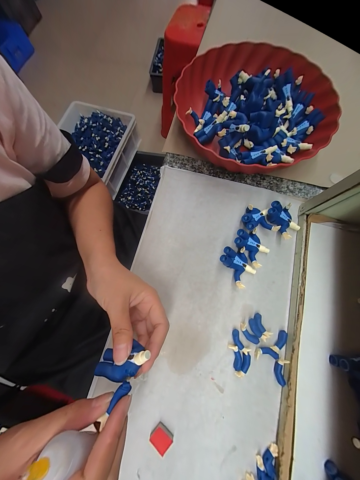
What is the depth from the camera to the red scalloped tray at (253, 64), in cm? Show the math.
Edges: (175, 107), (340, 107)
Physical size across the line of sight ≈ 27.7 cm
Size in the image = 340 - 175 = 165 px
Focal length ≈ 150 px
Depth = focal length × physical size / size in the image = 150 × 27.7 / 165 = 25.2 cm
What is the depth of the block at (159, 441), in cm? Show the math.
Edges: (152, 430), (169, 447)
Physical size across the line of sight ≈ 2.9 cm
Size in the image = √((169 - 152)² + (447 - 430)²) = 24 px
Depth = focal length × physical size / size in the image = 150 × 2.9 / 24 = 18.1 cm
